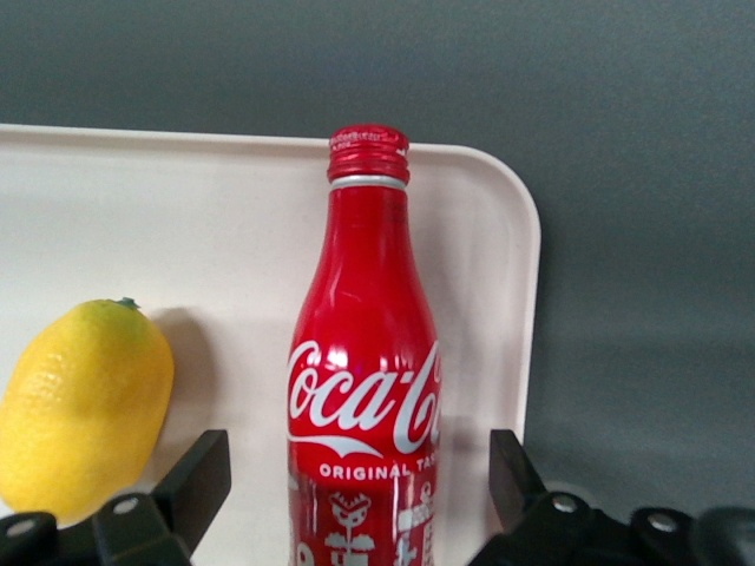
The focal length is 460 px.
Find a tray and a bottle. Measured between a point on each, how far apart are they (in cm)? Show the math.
Tray: at (236, 211), depth ≈ 20.0 cm
Bottle: at (366, 341), depth ≈ 13.9 cm
Gap in the image plane ≈ 7.7 cm
Depth gap = 20.0 − 13.9 = 6.1 cm
Distance = √(gap in the image plane² + depth gap²) = √(7.7² + 6.1²) = 9.8 cm
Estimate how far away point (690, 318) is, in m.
0.178
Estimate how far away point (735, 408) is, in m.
0.175
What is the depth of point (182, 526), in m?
0.109
